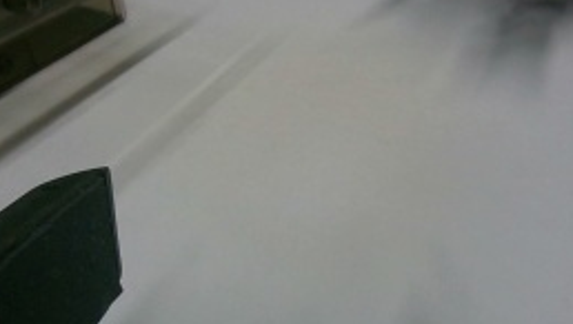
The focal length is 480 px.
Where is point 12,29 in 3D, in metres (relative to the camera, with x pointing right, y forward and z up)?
(-0.111, 0.200, 0.053)

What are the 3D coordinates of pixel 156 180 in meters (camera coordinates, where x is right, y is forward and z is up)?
(-0.062, 0.235, -0.009)

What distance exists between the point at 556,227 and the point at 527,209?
0.048 feet

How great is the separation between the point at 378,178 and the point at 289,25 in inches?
6.52

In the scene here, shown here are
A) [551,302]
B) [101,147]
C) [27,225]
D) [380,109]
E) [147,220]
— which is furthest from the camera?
[380,109]

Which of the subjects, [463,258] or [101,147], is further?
[101,147]

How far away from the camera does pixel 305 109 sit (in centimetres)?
27.8

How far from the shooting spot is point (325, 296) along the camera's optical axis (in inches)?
7.40

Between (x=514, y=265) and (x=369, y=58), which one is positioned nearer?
(x=514, y=265)

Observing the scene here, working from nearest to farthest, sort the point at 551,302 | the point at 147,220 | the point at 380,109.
the point at 551,302 → the point at 147,220 → the point at 380,109

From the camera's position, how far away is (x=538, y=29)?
353 mm

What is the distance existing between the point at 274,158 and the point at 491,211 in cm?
10.9

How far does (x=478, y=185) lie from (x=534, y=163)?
1.51 inches

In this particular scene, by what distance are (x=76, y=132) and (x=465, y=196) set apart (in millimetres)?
203

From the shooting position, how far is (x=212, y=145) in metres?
0.255

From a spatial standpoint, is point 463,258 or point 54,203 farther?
point 463,258

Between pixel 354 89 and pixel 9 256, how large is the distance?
248mm

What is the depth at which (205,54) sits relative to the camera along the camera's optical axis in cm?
32.3

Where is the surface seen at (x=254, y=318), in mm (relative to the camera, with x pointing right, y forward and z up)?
(-12, 181, -59)

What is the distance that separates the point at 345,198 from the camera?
0.227m

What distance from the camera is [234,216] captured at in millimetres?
219

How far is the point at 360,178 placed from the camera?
23.7 cm

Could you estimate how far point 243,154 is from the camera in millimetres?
249
